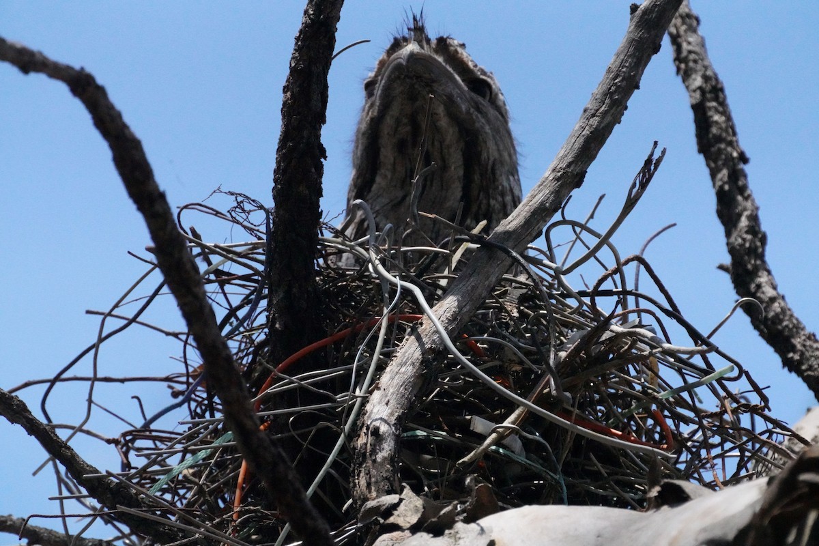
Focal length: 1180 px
Guess how far the orange wire at (x=287, y=365) is from the lens.
A. 91 cm B. 47 cm
A.
